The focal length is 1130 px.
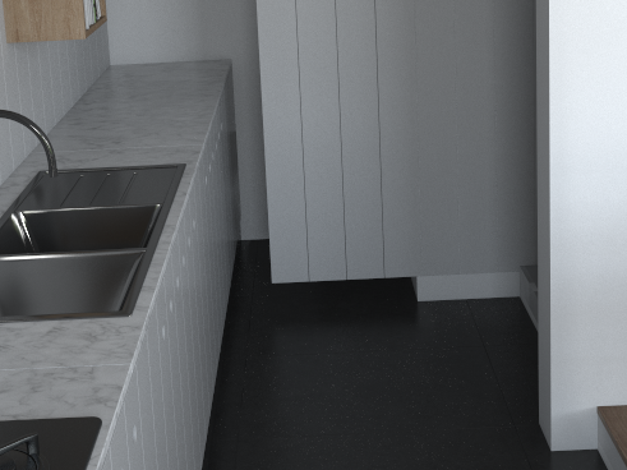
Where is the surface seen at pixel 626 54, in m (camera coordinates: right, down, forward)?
(0.88, -0.51, 3.15)

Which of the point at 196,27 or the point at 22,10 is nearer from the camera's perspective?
the point at 22,10

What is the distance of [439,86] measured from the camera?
439 cm

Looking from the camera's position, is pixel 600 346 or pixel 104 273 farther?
pixel 600 346

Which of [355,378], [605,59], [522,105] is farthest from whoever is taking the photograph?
[522,105]

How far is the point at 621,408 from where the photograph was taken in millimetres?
3474

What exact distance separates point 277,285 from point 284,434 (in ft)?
4.23

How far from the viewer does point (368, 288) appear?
191 inches

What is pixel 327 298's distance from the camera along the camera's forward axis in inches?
187

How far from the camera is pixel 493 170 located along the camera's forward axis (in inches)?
177

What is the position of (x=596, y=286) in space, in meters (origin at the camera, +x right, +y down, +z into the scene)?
(0.83, 0.15, 3.37)

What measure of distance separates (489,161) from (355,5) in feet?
2.70

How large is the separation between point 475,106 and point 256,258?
1.37 metres

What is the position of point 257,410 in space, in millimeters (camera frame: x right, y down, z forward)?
(-185, 576, 3861)

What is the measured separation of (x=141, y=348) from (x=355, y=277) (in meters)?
2.44

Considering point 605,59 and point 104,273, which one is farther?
point 605,59

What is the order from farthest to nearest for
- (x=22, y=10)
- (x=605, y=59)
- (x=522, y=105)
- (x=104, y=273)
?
1. (x=522, y=105)
2. (x=22, y=10)
3. (x=605, y=59)
4. (x=104, y=273)

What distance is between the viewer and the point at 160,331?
2526 mm

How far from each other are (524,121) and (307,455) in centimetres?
164

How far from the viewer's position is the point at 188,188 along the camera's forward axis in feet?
10.5

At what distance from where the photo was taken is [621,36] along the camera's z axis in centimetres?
313

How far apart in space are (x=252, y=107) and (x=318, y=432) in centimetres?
202

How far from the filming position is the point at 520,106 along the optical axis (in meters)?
4.42
